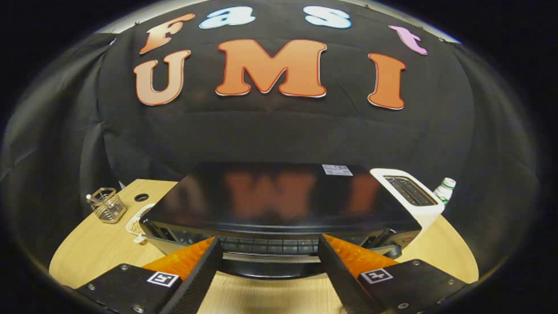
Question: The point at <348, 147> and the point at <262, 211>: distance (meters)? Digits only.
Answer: 0.599

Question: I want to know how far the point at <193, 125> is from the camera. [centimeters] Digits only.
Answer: 72.8

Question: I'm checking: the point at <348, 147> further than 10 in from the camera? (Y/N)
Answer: Y

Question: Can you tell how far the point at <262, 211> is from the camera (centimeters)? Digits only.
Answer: 22.7

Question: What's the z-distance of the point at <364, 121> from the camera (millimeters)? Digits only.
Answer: 684

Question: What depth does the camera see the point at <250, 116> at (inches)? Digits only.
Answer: 27.9

